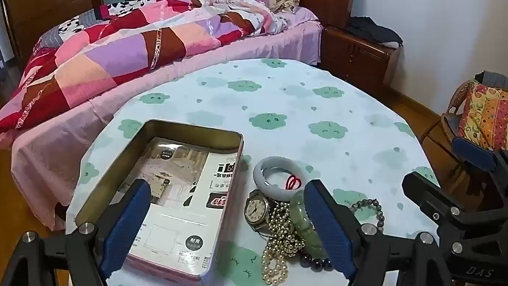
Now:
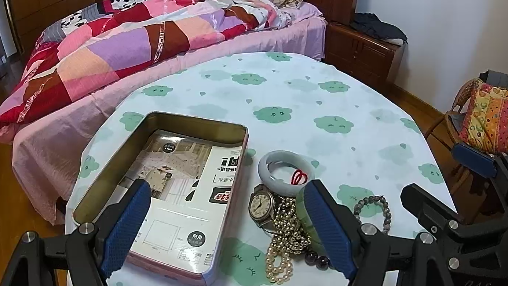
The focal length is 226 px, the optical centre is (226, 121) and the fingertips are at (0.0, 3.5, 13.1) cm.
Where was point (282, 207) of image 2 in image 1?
[277, 211]
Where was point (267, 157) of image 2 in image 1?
[263, 163]
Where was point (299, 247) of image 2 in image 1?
[294, 249]
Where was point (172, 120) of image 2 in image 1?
[170, 127]
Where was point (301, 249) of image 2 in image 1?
[295, 251]
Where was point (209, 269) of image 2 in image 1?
[207, 271]
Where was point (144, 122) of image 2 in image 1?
[142, 129]
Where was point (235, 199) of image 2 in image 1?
[231, 204]
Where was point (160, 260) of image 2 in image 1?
[159, 263]
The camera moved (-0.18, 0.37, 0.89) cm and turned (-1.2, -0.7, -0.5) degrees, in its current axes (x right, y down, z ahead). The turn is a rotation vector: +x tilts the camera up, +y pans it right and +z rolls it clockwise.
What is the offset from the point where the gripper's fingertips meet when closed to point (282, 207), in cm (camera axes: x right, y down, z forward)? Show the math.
Same point in image 1: (277, 211)
Lens distortion: small
Without the rotation = (277, 211) rotated by (1.2, 0.7, 0.5) degrees = (279, 206)
Disparity in x = 279 − 282 = -3 px, too small to triangulate
Estimated depth ≈ 22.6 cm
Right of the camera ≈ 6.1 cm
Down from the camera ≈ 9.3 cm
Offset = (right, down, depth) − fingertips = (6.1, 9.3, 22.6) − (0.0, 3.5, 13.1) = (6.1, 5.8, 9.5) cm
Would the fingertips close on that exact spot? no
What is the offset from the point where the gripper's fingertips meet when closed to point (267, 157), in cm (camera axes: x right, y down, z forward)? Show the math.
Same point in image 1: (263, 163)
Lens distortion: small
Without the rotation = (263, 163) rotated by (1.2, 0.7, 0.5) degrees = (265, 159)
Disparity in x = 265 − 267 = -2 px, too small to triangulate
Estimated depth ≈ 27.5 cm
Right of the camera ≈ 5.1 cm
Down from the camera ≈ 4.5 cm
Offset = (right, down, depth) − fingertips = (5.1, 4.5, 27.5) − (0.0, 3.5, 13.1) = (5.1, 1.0, 14.4) cm
Would the fingertips close on that exact spot? no
